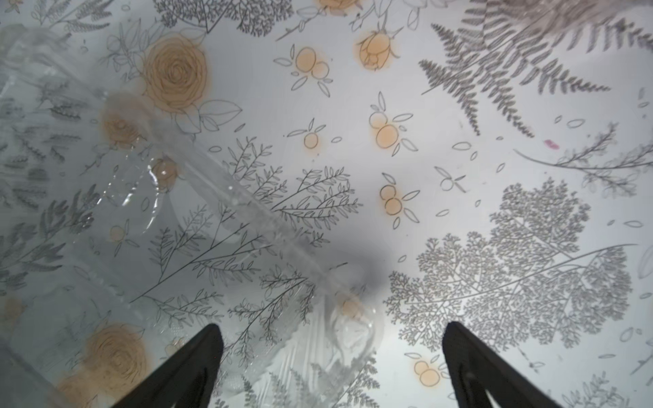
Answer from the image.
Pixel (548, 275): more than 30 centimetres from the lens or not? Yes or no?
No
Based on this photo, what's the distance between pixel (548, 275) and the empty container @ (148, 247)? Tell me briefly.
~23.4 centimetres
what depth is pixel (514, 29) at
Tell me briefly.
Estimated at 12.2 centimetres.
